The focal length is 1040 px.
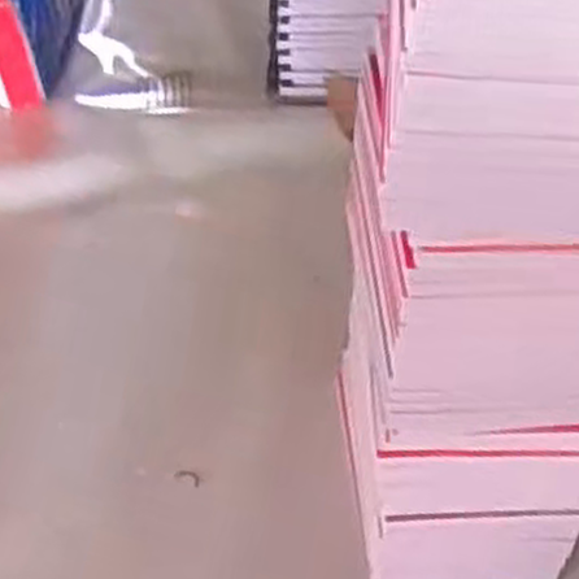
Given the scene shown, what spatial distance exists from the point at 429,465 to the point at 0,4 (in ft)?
1.429

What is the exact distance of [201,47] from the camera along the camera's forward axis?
2.520 feet

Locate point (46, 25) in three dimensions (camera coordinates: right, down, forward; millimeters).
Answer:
(-162, -175, 699)

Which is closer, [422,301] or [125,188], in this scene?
[422,301]

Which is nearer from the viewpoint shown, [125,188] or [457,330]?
[457,330]

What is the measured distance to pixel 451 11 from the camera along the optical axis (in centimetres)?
27.0

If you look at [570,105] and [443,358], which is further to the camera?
[443,358]

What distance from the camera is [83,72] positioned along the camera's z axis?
2.460 feet

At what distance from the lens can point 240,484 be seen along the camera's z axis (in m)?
0.497

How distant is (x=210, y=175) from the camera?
2.116ft

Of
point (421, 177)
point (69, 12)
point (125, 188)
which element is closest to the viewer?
point (421, 177)

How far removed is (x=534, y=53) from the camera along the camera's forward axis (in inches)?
10.96

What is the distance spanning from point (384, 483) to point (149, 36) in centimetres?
46.8

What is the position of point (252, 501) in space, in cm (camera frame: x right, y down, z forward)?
(-1.8, 10.1, 49.0)

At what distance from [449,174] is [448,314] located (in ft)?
0.170

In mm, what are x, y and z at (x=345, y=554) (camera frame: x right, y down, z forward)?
(26, 122, 472)

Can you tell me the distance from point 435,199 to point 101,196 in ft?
1.216

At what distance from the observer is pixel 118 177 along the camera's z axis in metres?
0.654

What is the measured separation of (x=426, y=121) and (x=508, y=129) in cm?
2.3

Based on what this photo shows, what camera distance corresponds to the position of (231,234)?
61.2 centimetres

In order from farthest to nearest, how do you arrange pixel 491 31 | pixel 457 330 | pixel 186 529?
1. pixel 186 529
2. pixel 457 330
3. pixel 491 31

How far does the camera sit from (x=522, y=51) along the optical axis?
278mm
